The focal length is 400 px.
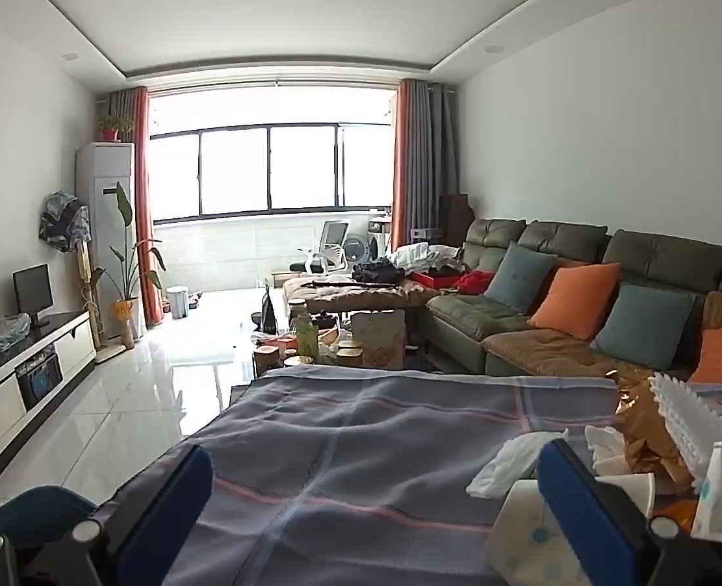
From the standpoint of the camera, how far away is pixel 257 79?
331.8 cm

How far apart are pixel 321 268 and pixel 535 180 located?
83.78 inches

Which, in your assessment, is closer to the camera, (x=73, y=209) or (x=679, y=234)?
(x=679, y=234)

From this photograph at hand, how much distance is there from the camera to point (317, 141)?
4.73 meters

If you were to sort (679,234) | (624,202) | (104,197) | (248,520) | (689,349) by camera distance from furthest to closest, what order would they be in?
1. (104,197)
2. (624,202)
3. (679,234)
4. (689,349)
5. (248,520)

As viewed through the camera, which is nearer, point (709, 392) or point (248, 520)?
point (248, 520)

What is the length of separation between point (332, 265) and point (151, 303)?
176.1 cm

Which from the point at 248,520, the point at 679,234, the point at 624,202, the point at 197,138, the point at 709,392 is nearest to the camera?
the point at 248,520

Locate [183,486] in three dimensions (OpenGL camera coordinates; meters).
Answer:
(-0.045, -0.047, -0.083)

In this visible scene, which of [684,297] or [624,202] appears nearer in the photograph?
[684,297]

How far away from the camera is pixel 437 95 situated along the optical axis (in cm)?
355.5

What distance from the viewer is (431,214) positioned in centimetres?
371.1

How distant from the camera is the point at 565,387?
37.6 centimetres

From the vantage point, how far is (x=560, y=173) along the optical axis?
2.34 metres

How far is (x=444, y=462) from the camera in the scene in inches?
10.70

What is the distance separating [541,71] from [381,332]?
8.068ft

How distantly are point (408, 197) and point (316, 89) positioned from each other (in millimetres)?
1460

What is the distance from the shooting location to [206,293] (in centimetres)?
449.1

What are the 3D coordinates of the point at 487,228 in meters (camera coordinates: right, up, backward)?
(0.927, 0.491, -2.850)

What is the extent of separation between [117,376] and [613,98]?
11.450 ft

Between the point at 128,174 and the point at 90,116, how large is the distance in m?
0.85

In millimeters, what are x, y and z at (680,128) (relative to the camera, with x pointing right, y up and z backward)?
(1521, 854, -1356)

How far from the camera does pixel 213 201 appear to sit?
4.57 meters
